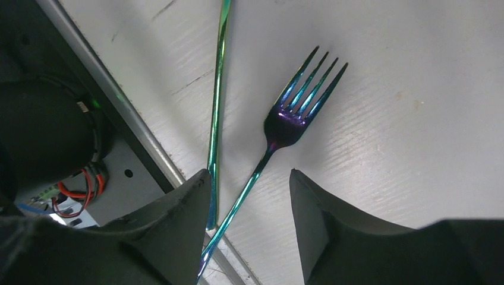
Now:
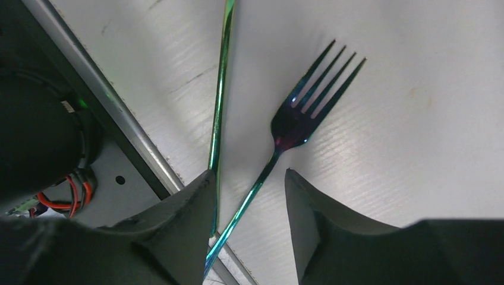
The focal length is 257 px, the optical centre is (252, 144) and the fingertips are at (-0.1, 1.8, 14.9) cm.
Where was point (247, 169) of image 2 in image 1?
[243, 166]
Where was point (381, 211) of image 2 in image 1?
[381, 205]
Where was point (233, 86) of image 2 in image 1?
[229, 88]
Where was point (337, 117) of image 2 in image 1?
[326, 118]
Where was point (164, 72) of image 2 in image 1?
[167, 75]
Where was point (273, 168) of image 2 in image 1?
[265, 166]
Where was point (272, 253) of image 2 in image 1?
[268, 246]
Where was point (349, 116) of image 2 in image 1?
[337, 116]
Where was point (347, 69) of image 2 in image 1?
[331, 73]
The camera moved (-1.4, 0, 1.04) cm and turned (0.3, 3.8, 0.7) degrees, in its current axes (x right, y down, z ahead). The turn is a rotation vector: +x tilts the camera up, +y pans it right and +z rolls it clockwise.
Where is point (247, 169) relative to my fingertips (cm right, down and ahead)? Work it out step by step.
In image 1: (243, 166)
Lens distortion: small
Without the rotation = (243, 166) rotated by (-0.3, -3.8, -0.7) degrees = (226, 168)
Disparity in x = 226 - 247 = -21 px
Pixels from centre = 226 - 252 = -26 px
Depth = (focal length · move right - pixels from centre · move ahead) / disparity = (257 · (-1.4) - (-26) · 1.04) / (-21) = (-359.8 - (-27.04)) / (-21) = -332.76 / (-21) = 15.8 cm
Right of the camera = (x - centre x) · depth / focal length = (247 - 252) · 15.8 / 257 = -0.3 cm
Down from the camera = (y - centre y) · depth / focal length = (169 - 144) · 15.8 / 257 = 1.5 cm
Offset = (right, down, depth) - fingertips = (-0.3, 1.5, 15.8) - (-0.1, 1.8, 14.9) = (-0.2, -0.3, 0.9) cm
Is that point where the fingertips would close? maybe
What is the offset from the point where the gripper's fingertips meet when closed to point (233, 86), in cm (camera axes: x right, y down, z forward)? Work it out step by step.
In image 1: (229, 88)
Lens distortion: small
Without the rotation = (229, 88) rotated by (-0.3, -3.8, -0.7) degrees = (211, 89)
Disparity in x = 211 - 233 = -22 px
Pixels from centre = 211 - 252 = -41 px
Depth = (focal length · move right - pixels from centre · move ahead) / disparity = (257 · (-1.4) - (-41) · 1.04) / (-22) = (-359.8 - (-42.64)) / (-22) = -317.16 / (-22) = 14.4 cm
Right of the camera = (x - centre x) · depth / focal length = (233 - 252) · 14.4 / 257 = -1.1 cm
Down from the camera = (y - centre y) · depth / focal length = (86 - 144) · 14.4 / 257 = -3.2 cm
Offset = (right, down, depth) - fingertips = (-1.1, -3.2, 14.4) - (-0.1, 1.8, 14.9) = (-1.0, -5.0, -0.5) cm
Is that point where the fingertips would close? no
